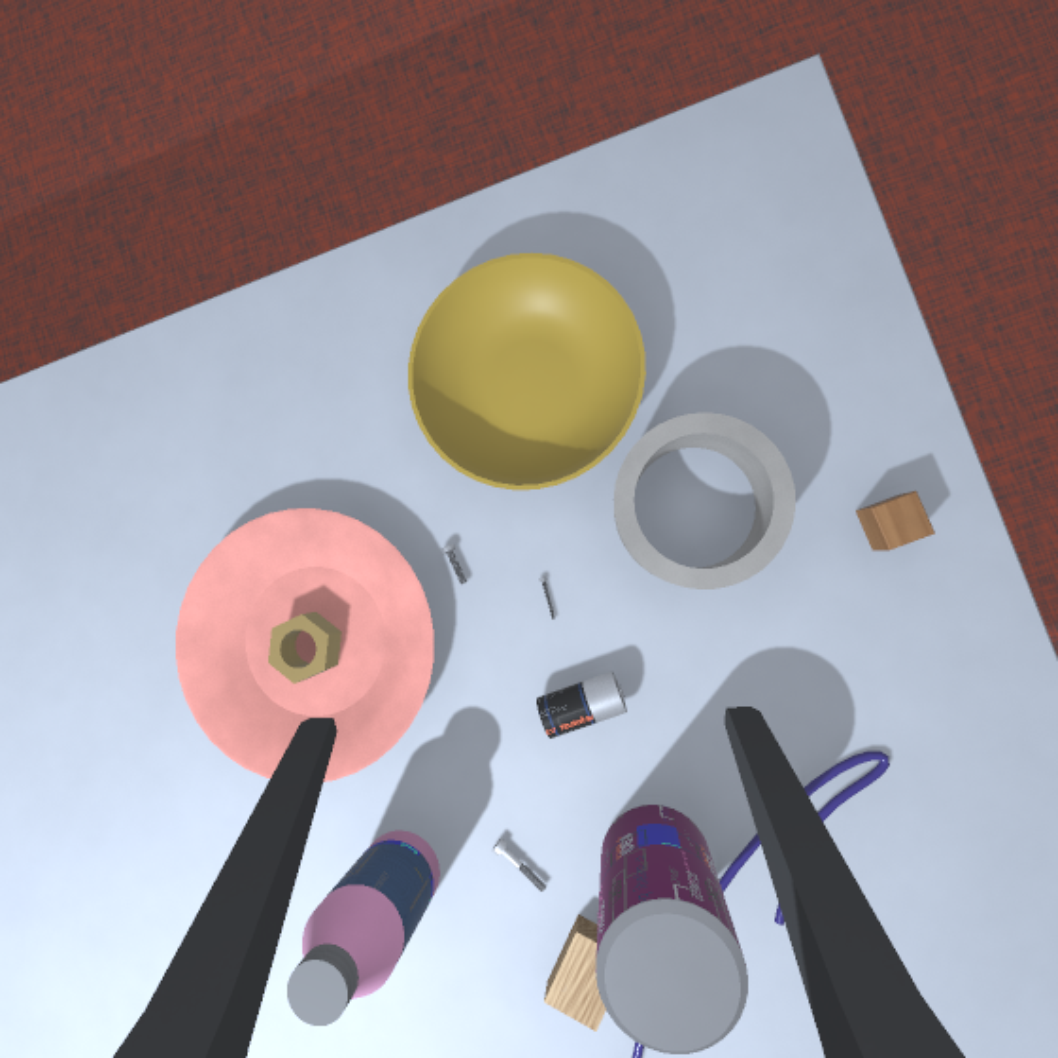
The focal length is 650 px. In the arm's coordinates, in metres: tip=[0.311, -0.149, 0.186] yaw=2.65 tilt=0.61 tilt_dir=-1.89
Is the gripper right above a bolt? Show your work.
Bolt: pixel (454, 562)
Going straight down, the gripper lands at: (586, 614)
Offset right in the image ≈ -0.084 m
Offset up in the image ≈ 0.036 m
Image right, in the arm's axes = (cos(yaw), sin(yaw)) = (cos(2.65), sin(2.65)) = (-0.882, 0.472)
Image up, in the arm's axes = (-sin(yaw), cos(yaw)) = (-0.472, -0.882)
Move = offset right × image right + offset up × image up = -0.084 × (-0.882, 0.472) + 0.036 × (-0.472, -0.882) = (0.057, -0.071) m
Target = tip + move = (0.311, -0.149) + (0.057, -0.071) = (0.368, -0.220) m
Length of the move = √(0.057² + (-0.071)²) = 0.091 m
Lined up (within 0.02 m)? 0.091 ≥ 0.02, so no
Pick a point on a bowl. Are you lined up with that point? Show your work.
Bowl: pixel (526, 371)
Going straight down, the gripper lands at: (586, 614)
Offset right in the image ≈ -0.034 m
Offset up in the image ≈ 0.159 m
Image right, in the arm's axes = (cos(yaw), sin(yaw)) = (cos(2.65), sin(2.65)) = (-0.882, 0.472)
Image up, in the arm's axes = (-sin(yaw), cos(yaw)) = (-0.472, -0.882)
Move = offset right × image right + offset up × image up = -0.034 × (-0.882, 0.472) + 0.159 × (-0.472, -0.882) = (-0.045, -0.156) m
Target = tip + move = (0.311, -0.149) + (-0.045, -0.156) = (0.266, -0.305) m
Length of the move = √((-0.045)² + (-0.156)²) = 0.162 m
Lined up (within 0.02 m)? 0.162 ≥ 0.02, so no
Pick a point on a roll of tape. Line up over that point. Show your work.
Roll of tape: pixel (758, 473)
Going straight down, the gripper lands at: (586, 614)
Offset right in the image ≈ 0.103 m
Offset up in the image ≈ 0.083 m
Image right, in the arm's axes = (cos(yaw), sin(yaw)) = (cos(2.65), sin(2.65)) = (-0.882, 0.472)
Image up, in the arm's axes = (-sin(yaw), cos(yaw)) = (-0.472, -0.882)
Move = offset right × image right + offset up × image up = 0.103 × (-0.882, 0.472) + 0.083 × (-0.472, -0.882) = (-0.130, -0.025) m
Target = tip + move = (0.311, -0.149) + (-0.130, -0.025) = (0.181, -0.174) m
Length of the move = √((-0.130)² + (-0.025)²) = 0.132 m
Lined up already (within 0.02 m)? 0.132 ≥ 0.02, so no
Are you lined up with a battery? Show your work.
Battery: pixel (580, 705)
Going straight down, the gripper lands at: (586, 614)
Offset right in the image ≈ -0.004 m
Offset up in the image ≈ -0.052 m
Image right, in the arm's axes = (cos(yaw), sin(yaw)) = (cos(2.65), sin(2.65)) = (-0.882, 0.472)
Image up, in the arm's axes = (-sin(yaw), cos(yaw)) = (-0.472, -0.882)
Move = offset right × image right + offset up × image up = -0.004 × (-0.882, 0.472) + (-0.052) × (-0.472, -0.882) = (0.028, 0.044) m
Target = tip + move = (0.311, -0.149) + (0.028, 0.044) = (0.339, -0.105) m
Length of the move = √(0.028² + 0.044²) = 0.052 m
Lined up (within 0.02 m)? 0.052 ≥ 0.02, so no
